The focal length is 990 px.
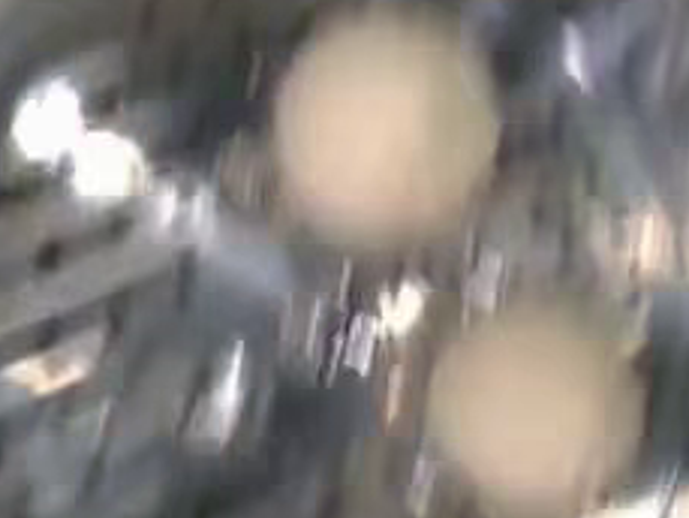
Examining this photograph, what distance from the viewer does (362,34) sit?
345 mm

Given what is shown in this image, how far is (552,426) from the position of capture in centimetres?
33.0

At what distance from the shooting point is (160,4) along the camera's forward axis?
0.324 metres

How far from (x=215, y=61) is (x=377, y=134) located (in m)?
0.059

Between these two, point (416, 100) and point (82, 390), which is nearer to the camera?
point (82, 390)

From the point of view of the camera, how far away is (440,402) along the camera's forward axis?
0.333 meters

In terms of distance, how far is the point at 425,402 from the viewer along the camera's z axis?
0.332 metres

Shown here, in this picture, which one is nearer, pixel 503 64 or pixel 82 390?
pixel 82 390

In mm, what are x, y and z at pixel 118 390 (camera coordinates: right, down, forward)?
(-73, 42, 316)

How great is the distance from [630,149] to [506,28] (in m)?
0.058

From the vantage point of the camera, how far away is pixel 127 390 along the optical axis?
0.316 meters

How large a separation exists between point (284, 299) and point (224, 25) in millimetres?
91

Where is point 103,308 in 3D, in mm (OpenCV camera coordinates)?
(-78, 16, 319)

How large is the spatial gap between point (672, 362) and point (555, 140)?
0.283 feet

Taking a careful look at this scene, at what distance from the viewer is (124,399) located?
31.6cm

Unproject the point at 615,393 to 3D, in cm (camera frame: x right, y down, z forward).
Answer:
(9.1, 4.6, 33.4)

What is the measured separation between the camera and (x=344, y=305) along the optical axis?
1.105 feet

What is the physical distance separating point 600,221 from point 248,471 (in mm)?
148

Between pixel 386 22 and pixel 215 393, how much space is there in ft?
0.448

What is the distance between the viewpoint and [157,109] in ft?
1.085
